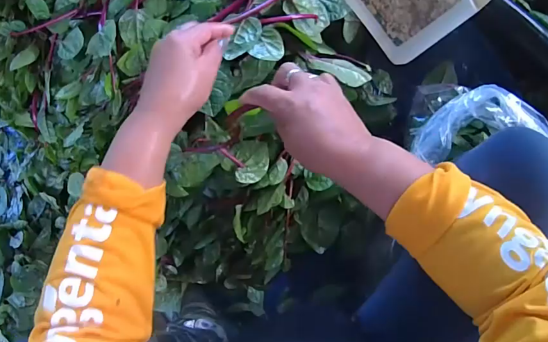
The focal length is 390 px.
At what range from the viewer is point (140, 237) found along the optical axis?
0.329m

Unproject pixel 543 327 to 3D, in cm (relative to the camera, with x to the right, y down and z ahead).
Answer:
(20.5, 11.4, 22.5)

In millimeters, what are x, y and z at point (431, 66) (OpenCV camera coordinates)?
(308, -197, 698)

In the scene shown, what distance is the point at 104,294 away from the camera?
0.295 metres

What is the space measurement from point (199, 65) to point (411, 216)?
24.7cm

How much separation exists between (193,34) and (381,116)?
1.447ft

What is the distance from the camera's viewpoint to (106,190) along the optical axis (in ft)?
1.056

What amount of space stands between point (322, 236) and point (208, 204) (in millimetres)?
223

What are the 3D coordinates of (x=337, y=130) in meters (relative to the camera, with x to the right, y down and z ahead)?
(0.059, -0.036, 0.355)

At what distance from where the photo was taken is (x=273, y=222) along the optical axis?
0.686 metres

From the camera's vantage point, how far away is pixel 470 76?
667 millimetres

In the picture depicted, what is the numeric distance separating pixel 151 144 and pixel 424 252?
271mm

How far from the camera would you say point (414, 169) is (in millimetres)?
337

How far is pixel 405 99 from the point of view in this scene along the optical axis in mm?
719

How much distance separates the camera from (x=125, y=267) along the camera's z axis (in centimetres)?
31.4

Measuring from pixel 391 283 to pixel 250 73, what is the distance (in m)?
0.330

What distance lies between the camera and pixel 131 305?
315 mm
